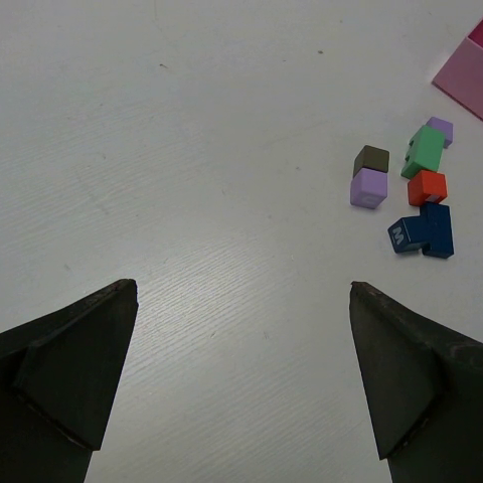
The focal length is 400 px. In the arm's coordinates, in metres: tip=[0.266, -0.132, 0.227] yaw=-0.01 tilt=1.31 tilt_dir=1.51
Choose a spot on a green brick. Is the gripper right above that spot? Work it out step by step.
Green brick: at (427, 143)
Spot straight below the gripper: (198, 364)
Offset right in the picture ~ 0.243 m
Offset up in the picture ~ 0.248 m
Picture right, in the arm's axes = (cos(yaw), sin(yaw)) = (cos(-0.01), sin(-0.01)) = (1.000, -0.010)
Picture up, in the arm's axes = (-sin(yaw), cos(yaw)) = (0.010, 1.000)
Move = offset right * picture right + offset up * picture up = 0.243 * (1.000, -0.010) + 0.248 * (0.010, 1.000) = (0.245, 0.246) m
Goal = tip + move = (0.266, -0.132) + (0.245, 0.246) = (0.511, 0.114) m
Length of the move = sqrt(0.245**2 + 0.246**2) = 0.347 m
Lined up (within 0.02 m)? 0.347 >= 0.02, so no
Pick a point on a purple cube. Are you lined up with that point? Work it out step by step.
Purple cube: at (368, 186)
Spot straight below the gripper: (198, 364)
Offset right in the picture ~ 0.163 m
Offset up in the picture ~ 0.182 m
Picture right, in the arm's axes = (cos(yaw), sin(yaw)) = (cos(-0.01), sin(-0.01)) = (1.000, -0.010)
Picture up, in the arm's axes = (-sin(yaw), cos(yaw)) = (0.010, 1.000)
Move = offset right * picture right + offset up * picture up = 0.163 * (1.000, -0.010) + 0.182 * (0.010, 1.000) = (0.165, 0.180) m
Goal = tip + move = (0.266, -0.132) + (0.165, 0.180) = (0.431, 0.048) m
Length of the move = sqrt(0.165**2 + 0.180**2) = 0.244 m
Lined up (within 0.02 m)? 0.244 >= 0.02, so no
